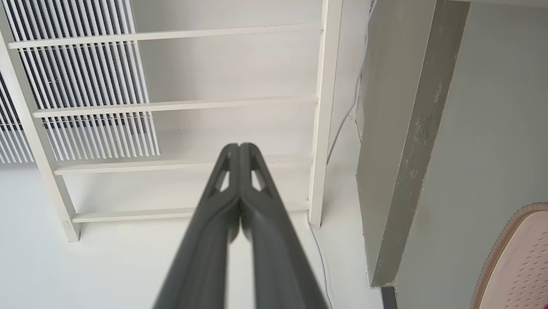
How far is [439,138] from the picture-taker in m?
0.76

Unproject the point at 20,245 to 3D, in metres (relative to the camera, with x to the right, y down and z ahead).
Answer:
(-0.933, 0.343, 1.022)

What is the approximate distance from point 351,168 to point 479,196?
506 mm

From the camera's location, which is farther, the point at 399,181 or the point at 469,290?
the point at 399,181

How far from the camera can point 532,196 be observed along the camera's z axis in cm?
54.1

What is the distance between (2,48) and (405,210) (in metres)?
1.16

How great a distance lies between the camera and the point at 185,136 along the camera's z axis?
43.88 inches

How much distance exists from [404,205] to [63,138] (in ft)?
3.52

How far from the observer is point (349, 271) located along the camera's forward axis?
3.508 ft

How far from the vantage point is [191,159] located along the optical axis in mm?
1029

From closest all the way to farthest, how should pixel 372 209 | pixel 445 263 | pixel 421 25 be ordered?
pixel 421 25
pixel 445 263
pixel 372 209

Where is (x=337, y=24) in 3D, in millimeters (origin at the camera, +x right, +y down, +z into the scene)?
(157, -316, 738)

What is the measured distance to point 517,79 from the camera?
53.5 centimetres

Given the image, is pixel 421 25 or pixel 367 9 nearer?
pixel 421 25

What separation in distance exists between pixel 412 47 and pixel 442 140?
0.23m

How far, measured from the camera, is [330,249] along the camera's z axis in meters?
1.08

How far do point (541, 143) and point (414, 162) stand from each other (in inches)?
12.47

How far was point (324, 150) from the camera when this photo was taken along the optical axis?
0.93 metres

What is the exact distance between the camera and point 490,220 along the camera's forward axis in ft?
2.10

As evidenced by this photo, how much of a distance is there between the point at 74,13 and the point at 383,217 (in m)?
1.03

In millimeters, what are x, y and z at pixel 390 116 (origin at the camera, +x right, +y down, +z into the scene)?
(308, -103, 842)

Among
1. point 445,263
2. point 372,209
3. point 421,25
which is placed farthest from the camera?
point 372,209
